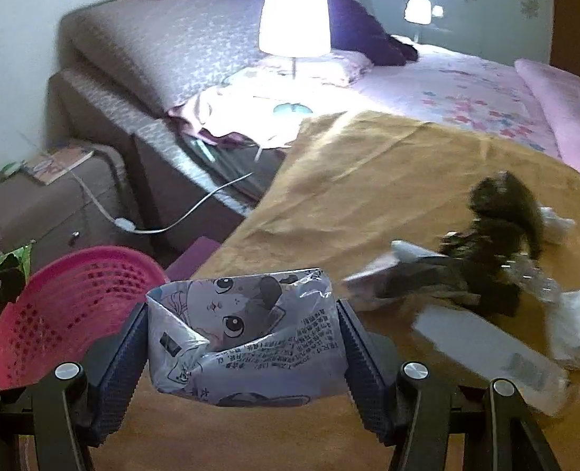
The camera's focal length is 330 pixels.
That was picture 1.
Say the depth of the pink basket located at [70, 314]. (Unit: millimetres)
318mm
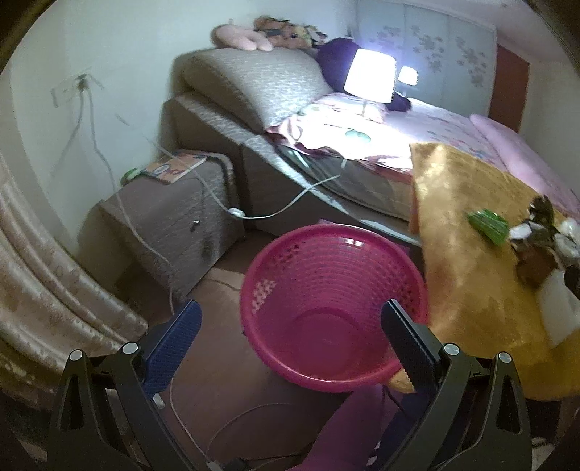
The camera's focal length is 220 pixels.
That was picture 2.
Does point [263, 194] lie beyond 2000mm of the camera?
no
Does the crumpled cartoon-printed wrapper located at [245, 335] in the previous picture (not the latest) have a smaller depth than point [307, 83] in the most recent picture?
yes
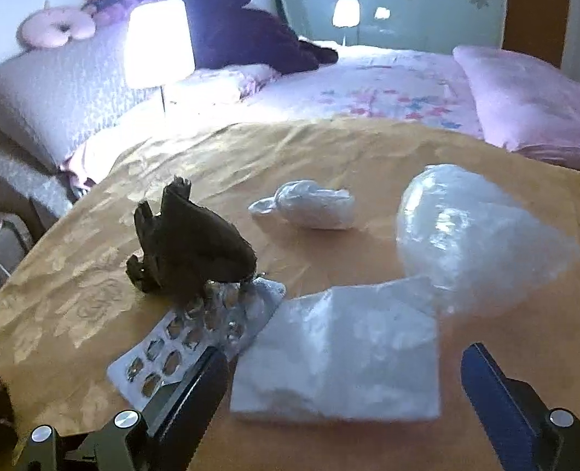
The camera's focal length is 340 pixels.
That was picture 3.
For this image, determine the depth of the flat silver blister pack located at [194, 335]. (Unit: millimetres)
157mm
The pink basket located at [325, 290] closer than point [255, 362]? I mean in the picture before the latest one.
yes
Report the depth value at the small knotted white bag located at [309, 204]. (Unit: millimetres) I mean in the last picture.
195mm
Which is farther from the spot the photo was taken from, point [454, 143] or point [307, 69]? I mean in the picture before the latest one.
point [307, 69]
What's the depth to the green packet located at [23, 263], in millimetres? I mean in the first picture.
149mm
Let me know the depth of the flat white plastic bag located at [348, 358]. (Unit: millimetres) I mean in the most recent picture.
124mm
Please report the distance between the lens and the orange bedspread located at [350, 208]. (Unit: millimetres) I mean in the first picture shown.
260mm
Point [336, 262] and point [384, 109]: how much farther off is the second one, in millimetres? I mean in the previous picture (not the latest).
679mm
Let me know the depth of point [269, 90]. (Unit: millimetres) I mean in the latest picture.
1081mm
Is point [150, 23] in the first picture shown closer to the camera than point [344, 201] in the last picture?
no
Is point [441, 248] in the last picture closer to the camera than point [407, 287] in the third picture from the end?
yes
